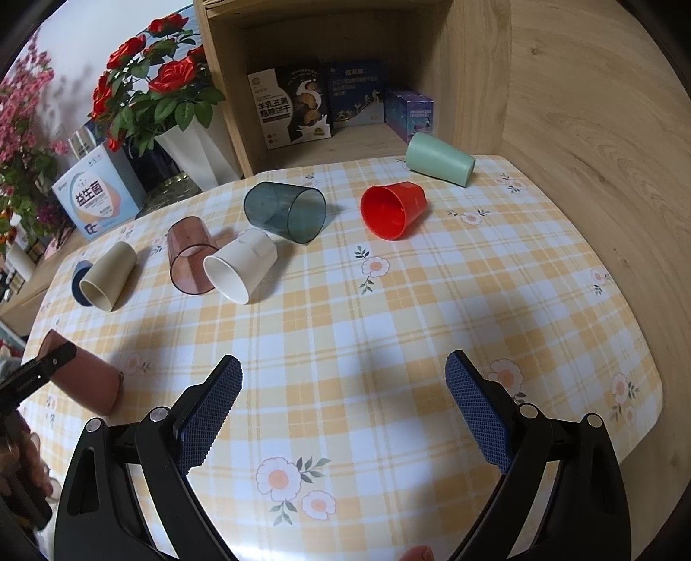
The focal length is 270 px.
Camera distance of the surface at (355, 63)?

Close to 0.527 metres.

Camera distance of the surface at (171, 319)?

Close to 0.288 metres.

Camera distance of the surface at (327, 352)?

Close to 0.243 metres.

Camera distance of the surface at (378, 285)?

Close to 0.283 metres.

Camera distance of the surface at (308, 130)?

Close to 0.608 metres.

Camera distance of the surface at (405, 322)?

Close to 0.251 metres.

